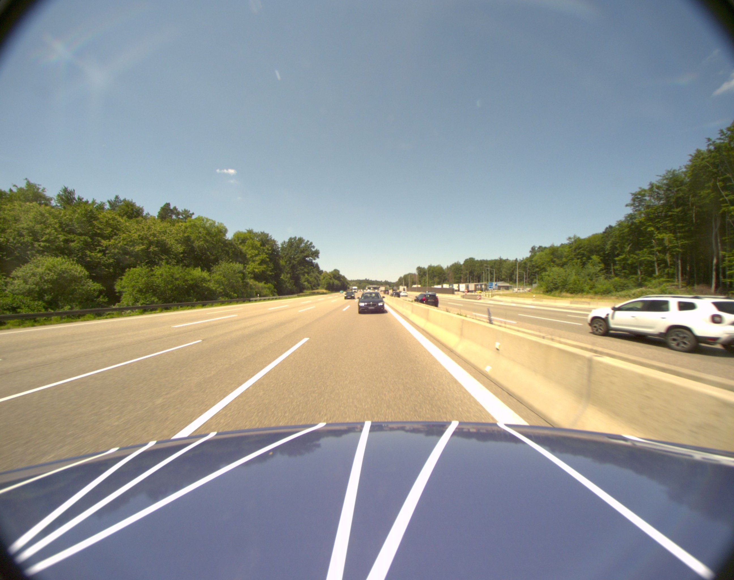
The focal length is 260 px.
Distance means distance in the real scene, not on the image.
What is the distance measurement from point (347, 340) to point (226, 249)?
64106 millimetres

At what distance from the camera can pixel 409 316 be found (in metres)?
13.3

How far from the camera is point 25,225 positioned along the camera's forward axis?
27.4 m

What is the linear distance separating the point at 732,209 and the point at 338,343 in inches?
2776

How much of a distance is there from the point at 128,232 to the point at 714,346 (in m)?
52.6

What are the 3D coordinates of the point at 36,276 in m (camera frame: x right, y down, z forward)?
(-25.66, -1.26, 19.90)

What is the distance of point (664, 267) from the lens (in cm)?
6555

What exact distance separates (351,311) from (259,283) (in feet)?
156

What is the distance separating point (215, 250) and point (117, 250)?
30.0 m

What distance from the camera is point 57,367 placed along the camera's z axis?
637cm

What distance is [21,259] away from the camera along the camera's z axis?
2615cm

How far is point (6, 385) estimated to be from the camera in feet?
16.7

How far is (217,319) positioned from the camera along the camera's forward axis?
1712cm

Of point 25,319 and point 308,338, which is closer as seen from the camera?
point 308,338

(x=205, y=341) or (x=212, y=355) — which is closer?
(x=212, y=355)

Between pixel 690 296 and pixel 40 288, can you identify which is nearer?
pixel 40 288

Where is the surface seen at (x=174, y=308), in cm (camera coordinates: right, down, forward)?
(-1996, 164, 2644)

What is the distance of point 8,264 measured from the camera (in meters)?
24.8

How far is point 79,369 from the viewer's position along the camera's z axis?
604cm

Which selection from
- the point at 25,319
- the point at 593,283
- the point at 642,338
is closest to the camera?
the point at 642,338

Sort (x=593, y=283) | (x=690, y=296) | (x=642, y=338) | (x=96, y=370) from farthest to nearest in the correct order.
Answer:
(x=593, y=283)
(x=690, y=296)
(x=642, y=338)
(x=96, y=370)

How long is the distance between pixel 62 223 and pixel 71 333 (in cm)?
3201

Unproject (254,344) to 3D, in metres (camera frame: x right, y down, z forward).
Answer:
(-3.71, 1.68, 8.36)
